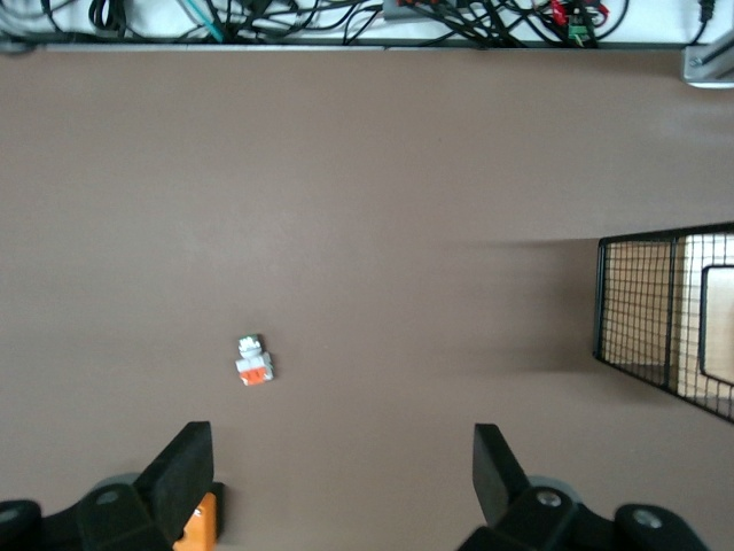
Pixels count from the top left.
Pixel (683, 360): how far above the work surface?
Around 16.1cm.
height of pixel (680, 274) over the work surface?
Around 15.2cm.
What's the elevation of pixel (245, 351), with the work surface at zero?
Around 2.4cm.
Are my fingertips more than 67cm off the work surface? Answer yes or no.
No.
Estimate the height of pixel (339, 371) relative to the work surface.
Around 0.0cm.
